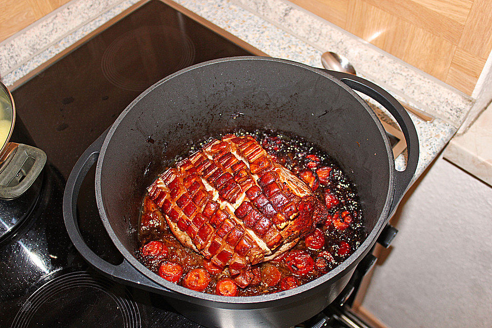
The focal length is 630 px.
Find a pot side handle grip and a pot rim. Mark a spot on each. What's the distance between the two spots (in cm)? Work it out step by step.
Pot side handle grip: at (75, 233), depth: about 57.1 cm
Pot rim: at (261, 298), depth: about 54.0 cm
Offset across the image: about 17.6 cm
Depth offset = 57.1 - 54.0 = 3.1 cm
Distance = sqrt(offset across the image^2 + depth offset^2) = sqrt(17.6^2 + 3.1^2) = 17.9 cm
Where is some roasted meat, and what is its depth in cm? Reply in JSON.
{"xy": [236, 203], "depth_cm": 65.0}
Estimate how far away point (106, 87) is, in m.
0.849
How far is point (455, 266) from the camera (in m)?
0.879
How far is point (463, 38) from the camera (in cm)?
70.4
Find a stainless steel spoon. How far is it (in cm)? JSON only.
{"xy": [349, 68], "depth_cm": 80.7}
